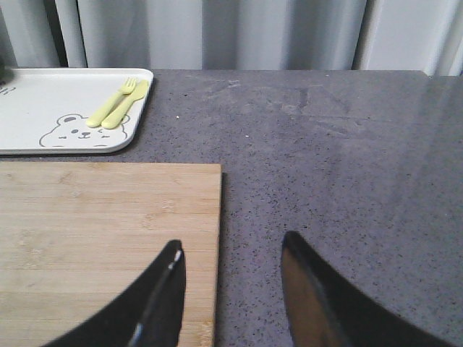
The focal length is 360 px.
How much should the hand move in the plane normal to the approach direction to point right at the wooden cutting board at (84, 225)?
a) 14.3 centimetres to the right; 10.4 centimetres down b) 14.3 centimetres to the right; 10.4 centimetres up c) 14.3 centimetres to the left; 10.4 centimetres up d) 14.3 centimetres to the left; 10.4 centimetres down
d)
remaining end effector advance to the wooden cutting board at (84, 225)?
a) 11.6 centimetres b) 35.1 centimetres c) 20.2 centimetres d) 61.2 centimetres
c)
